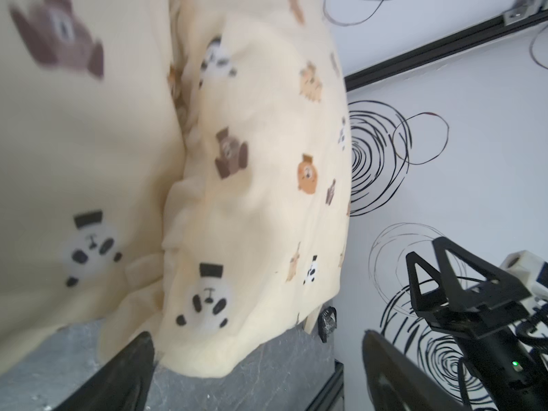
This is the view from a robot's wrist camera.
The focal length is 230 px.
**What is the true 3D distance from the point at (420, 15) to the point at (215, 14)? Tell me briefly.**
Roughly 565 millimeters in a straight line.

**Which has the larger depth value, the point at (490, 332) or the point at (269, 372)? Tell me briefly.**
The point at (269, 372).

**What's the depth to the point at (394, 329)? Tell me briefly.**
Somewhere near 568 millimeters.

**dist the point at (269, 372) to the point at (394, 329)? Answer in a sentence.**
I get 376 millimeters.

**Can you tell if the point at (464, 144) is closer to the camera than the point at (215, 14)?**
Nope.

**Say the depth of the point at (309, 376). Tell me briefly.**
About 447 millimeters from the camera.

